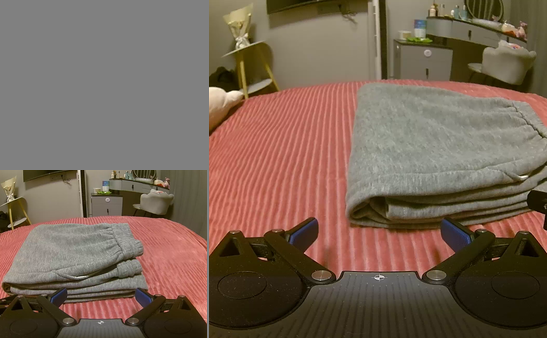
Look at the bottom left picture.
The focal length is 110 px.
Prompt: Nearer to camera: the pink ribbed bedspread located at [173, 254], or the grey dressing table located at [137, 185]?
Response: pink ribbed bedspread

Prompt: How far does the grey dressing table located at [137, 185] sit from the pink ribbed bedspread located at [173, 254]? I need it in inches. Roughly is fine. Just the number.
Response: 52

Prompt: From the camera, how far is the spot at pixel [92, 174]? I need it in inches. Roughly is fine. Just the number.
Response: 54

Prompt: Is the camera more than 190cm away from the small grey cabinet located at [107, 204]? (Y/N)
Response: N

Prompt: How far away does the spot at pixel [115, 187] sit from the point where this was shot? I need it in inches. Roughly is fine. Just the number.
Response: 51

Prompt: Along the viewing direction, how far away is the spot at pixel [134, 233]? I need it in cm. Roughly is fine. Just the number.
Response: 44

